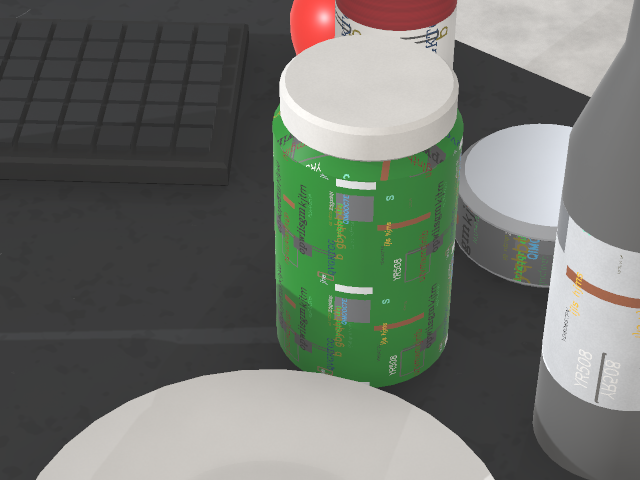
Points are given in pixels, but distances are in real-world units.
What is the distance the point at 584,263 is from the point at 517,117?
25.7cm

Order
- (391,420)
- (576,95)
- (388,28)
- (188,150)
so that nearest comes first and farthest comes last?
(391,420), (388,28), (188,150), (576,95)

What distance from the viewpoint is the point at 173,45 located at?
799 mm

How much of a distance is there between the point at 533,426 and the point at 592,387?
5.6cm

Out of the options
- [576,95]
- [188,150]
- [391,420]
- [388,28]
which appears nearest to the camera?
[391,420]

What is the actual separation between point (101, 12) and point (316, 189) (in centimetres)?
33.8

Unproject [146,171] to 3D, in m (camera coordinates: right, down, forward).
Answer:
(-0.083, -0.033, 0.727)

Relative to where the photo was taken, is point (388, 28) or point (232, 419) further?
point (388, 28)

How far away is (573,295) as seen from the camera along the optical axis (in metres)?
0.544

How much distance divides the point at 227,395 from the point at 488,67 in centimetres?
28.9

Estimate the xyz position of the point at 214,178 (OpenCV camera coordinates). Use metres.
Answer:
(-0.050, -0.029, 0.728)

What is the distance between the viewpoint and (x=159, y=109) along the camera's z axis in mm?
753

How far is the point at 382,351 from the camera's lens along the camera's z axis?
60.7 centimetres

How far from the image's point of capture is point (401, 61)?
1.894ft

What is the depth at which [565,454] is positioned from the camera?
589 millimetres

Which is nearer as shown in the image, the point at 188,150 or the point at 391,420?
the point at 391,420

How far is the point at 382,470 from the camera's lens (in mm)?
582

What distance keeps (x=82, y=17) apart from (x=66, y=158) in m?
0.153

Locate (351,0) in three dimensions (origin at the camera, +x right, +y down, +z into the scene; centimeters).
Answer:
(1.4, -10.4, 66.0)

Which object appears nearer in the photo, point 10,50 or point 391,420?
point 391,420

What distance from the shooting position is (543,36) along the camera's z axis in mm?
1999

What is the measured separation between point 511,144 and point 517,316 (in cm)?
8.6

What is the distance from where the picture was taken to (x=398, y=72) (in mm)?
571
